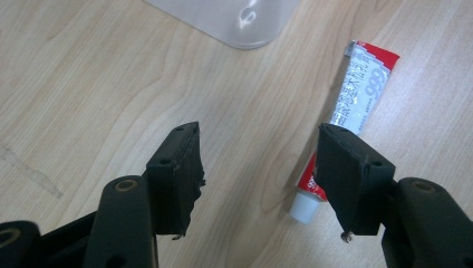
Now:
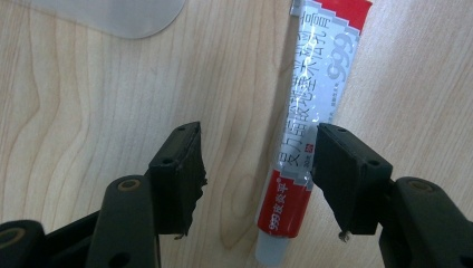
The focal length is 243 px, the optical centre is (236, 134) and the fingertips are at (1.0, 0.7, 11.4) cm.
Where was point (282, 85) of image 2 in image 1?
[331, 96]
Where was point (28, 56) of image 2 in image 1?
[166, 46]
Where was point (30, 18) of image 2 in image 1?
[177, 25]
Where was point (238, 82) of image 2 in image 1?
[301, 88]
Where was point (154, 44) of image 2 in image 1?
[250, 55]
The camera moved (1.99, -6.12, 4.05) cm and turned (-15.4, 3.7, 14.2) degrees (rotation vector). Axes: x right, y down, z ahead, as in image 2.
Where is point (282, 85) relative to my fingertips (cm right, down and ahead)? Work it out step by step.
In image 1: (331, 96)
Lens distortion: small
Corrected for the turn = (331, 96) rotated by (15.4, -3.7, -14.2) degrees = (300, 4)
Disparity in y = 4 − 85 = -81 px
Pixels from centre = 4 − 134 = -130 px
Depth = (focal length × move down − pixels from centre × move ahead) ÷ disparity = (243 × (-6.12) − (-130) × 4.05) ÷ (-81) = (-1487.16 − (-526.5)) ÷ (-81) = -960.66 ÷ (-81) = 11.9 cm
Right of the camera = (x − centre x) × depth ÷ focal length = (282 − 236) × 11.9 ÷ 243 = 2.3 cm
Down from the camera = (y − centre y) × depth ÷ focal length = (85 − 134) × 11.9 ÷ 243 = -2.4 cm
From the fingertips = (right, down, depth) − fingertips = (2.3, -2.4, 11.9) − (1.0, 0.7, 11.4) = (1.3, -3.1, 0.5) cm
Between the fingers? no
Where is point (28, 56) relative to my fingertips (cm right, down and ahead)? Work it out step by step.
In image 1: (166, 46)
Lens distortion: small
Corrected for the turn = (166, 46) rotated by (15.4, -3.7, -14.2) degrees = (106, -14)
Disparity in x = 106 − 28 = 78 px
Pixels from centre = 106 − 236 = -130 px
Depth = (focal length × move right − pixels from centre × move ahead) ÷ disparity = (243 × 1.99 − (-130) × 4.05) ÷ 78 = (483.57 − (-526.5)) ÷ 78 = 1010.07 ÷ 78 = 12.9 cm
Right of the camera ≈ -11.2 cm
Down from the camera ≈ -4.2 cm
From the fingertips = (right, down, depth) − fingertips = (-11.2, -4.2, 12.9) − (1.0, 0.7, 11.4) = (-12.2, -4.9, 1.5) cm
Between the fingers? no
